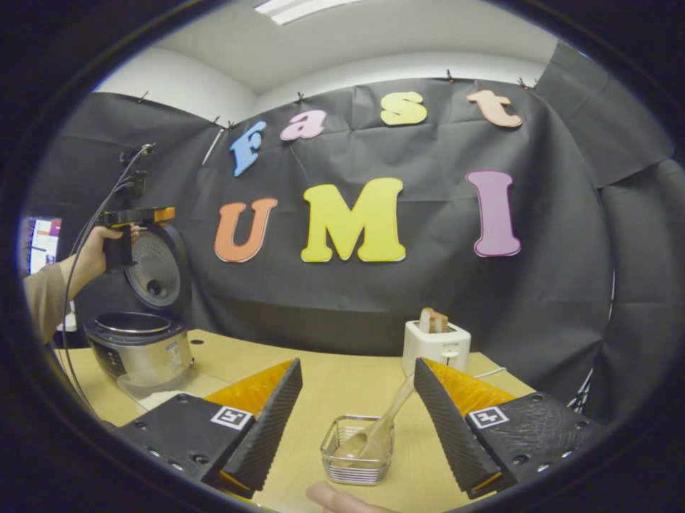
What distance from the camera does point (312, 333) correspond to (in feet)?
2.414

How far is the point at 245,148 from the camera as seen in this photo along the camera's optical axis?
112.5cm

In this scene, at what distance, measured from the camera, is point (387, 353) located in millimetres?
668

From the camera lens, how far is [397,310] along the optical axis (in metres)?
0.655

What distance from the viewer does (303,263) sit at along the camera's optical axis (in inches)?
31.32

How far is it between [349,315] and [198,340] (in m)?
0.614

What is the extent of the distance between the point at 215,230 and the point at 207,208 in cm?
17.3

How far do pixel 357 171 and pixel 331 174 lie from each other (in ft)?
0.327

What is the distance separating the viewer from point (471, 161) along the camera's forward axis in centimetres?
62.1

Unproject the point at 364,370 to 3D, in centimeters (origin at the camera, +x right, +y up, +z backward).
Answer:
(5.9, -35.6, -57.9)

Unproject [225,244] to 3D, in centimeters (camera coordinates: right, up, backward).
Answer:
(-51.7, 7.0, -94.6)

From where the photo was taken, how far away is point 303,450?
228 mm

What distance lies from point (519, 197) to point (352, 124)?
2.339ft

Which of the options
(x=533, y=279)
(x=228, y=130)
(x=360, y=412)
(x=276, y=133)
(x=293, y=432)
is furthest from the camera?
(x=228, y=130)

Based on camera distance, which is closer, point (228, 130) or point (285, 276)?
point (285, 276)

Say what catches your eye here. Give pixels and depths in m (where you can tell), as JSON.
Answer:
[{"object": "wooden table", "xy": [329, 370], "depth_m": 0.572}, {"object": "white toaster", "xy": [436, 343], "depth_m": 0.401}, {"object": "wooden spoon", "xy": [377, 429]}, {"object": "rice cooker", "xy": [140, 348]}, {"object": "wire chopstick holder", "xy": [354, 466]}, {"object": "lit monitor", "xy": [43, 244]}]

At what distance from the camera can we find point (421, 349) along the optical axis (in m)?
0.418

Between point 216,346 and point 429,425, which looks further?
point 216,346
